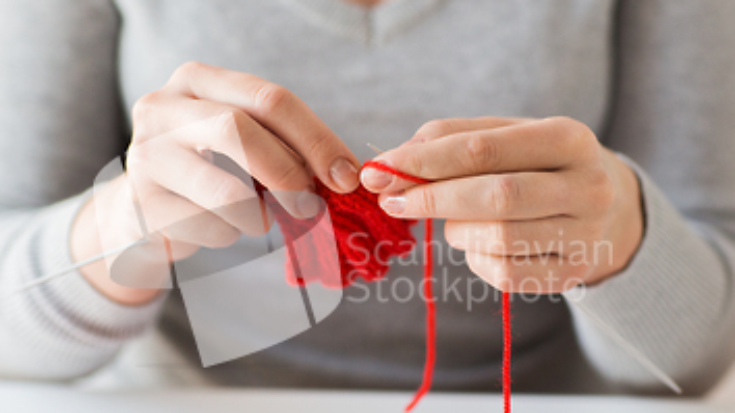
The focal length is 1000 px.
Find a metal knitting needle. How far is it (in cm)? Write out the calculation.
Pixel: (102, 256)
Opposite edges: (11, 293), (376, 148)
Size in pixels = sqrt((376 - 11)**2 + (293 - 148)**2) = 393 px
Physical size ~ 17.5 cm
Distance from the camera = focal length * physical size / size in pixels = 1000 * 17.5 / 393 = 44.5 cm
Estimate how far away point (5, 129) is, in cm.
54.1
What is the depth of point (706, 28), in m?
0.55
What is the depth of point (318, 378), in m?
0.60
